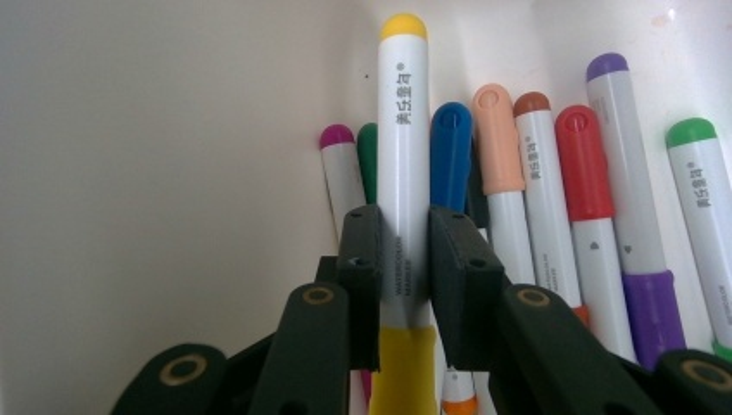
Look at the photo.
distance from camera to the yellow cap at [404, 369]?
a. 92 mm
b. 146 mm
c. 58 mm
a
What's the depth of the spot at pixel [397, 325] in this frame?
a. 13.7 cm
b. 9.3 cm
b
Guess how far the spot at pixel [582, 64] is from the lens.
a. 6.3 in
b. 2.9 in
a
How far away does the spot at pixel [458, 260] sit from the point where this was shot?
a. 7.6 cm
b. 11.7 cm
a
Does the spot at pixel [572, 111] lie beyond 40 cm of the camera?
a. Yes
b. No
b
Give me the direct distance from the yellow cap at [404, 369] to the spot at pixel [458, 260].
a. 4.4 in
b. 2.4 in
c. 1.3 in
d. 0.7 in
c
